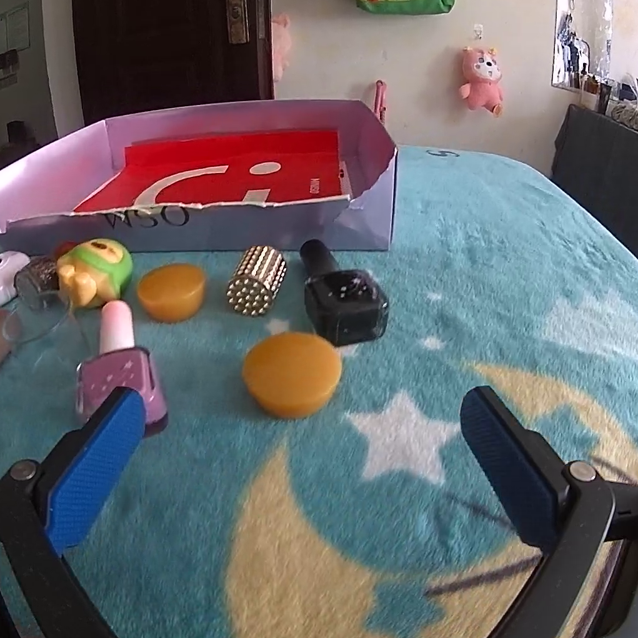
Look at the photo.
Q: Suppose the frame gets spun around a half turn. Would the pink nail-polish bottle at x=121, y=363 then be to the right or left of the black bottle at x=343, y=301?
a) right
b) left
A: a
Q: After img = np.flipud(img), which side of the pink nail-polish bottle at x=121, y=363 is the black bottle at x=343, y=301 on, left or right?
a) right
b) left
A: a
